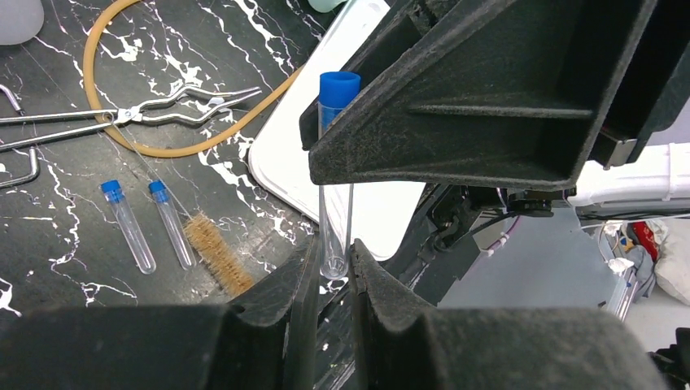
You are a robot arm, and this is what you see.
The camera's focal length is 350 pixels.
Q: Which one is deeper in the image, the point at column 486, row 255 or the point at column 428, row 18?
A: The point at column 486, row 255.
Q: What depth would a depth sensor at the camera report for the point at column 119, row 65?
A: 30.5 centimeters.
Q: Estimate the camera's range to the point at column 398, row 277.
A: 45.2 centimeters.
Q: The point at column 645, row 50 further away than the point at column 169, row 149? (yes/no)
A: No.
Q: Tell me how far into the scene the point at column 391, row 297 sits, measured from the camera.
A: 8.0 centimeters.
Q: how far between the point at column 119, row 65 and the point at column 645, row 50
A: 35.5 centimeters.
